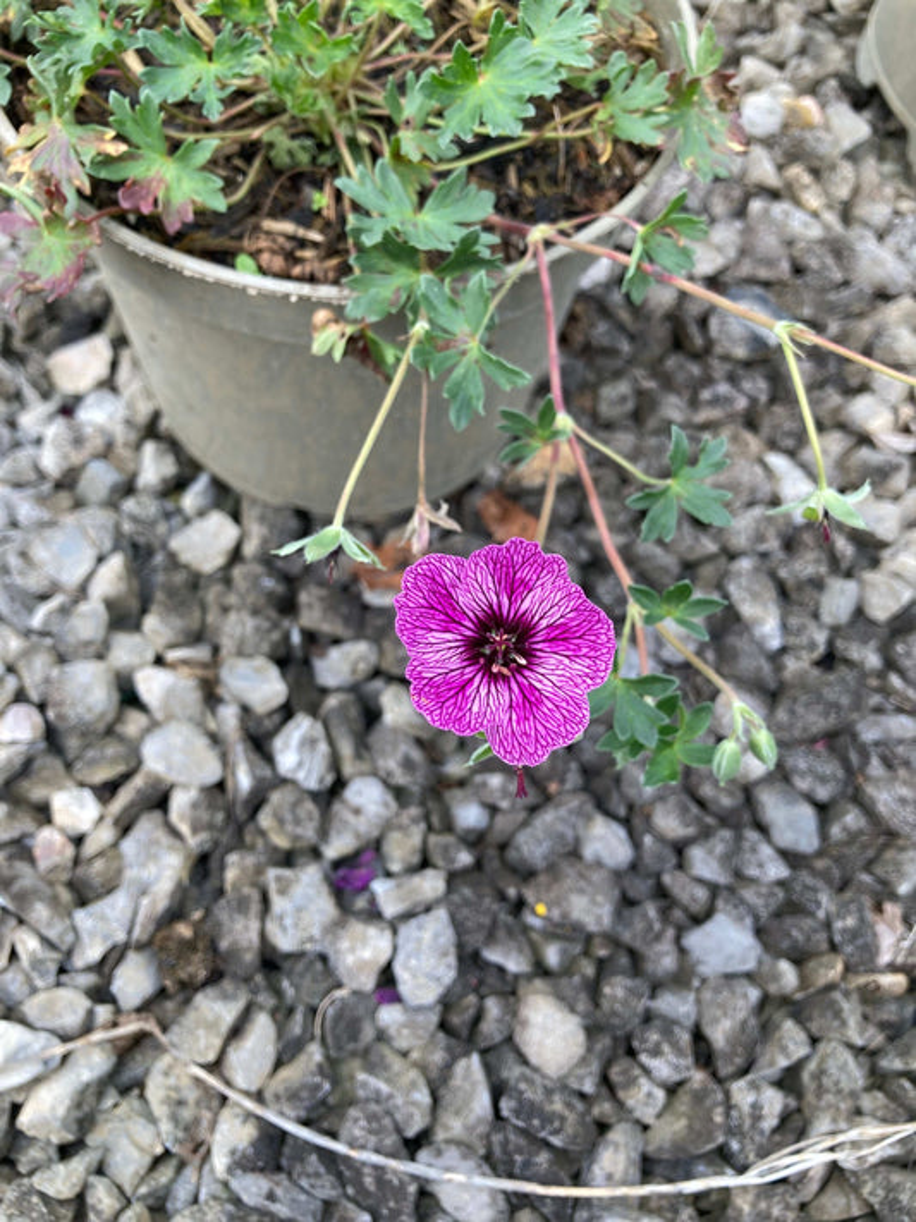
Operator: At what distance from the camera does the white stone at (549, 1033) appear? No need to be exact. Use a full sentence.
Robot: From the lens, the white stone at (549, 1033) is about 304 mm away.
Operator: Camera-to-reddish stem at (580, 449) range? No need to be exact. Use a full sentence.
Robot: The picture puts the reddish stem at (580, 449) at a depth of 289 mm.
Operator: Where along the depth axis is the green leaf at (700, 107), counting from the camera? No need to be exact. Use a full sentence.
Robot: Looking through the camera, the green leaf at (700, 107) is about 283 mm away.
